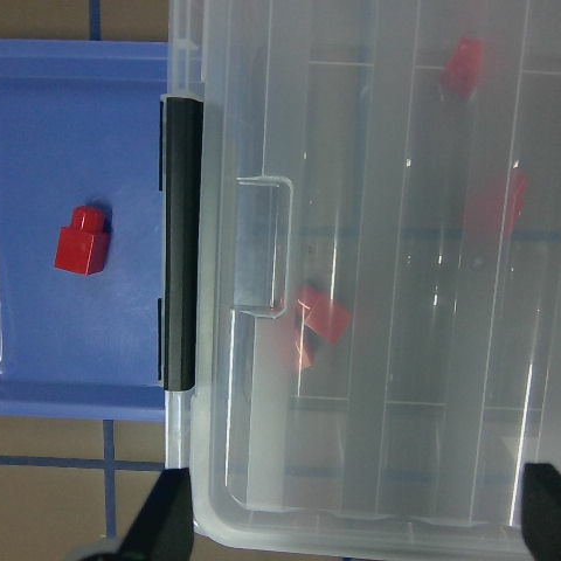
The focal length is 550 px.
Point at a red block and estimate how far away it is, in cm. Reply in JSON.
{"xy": [83, 240], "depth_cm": 49.1}
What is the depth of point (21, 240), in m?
0.511
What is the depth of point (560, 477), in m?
0.136
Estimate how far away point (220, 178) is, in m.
0.276
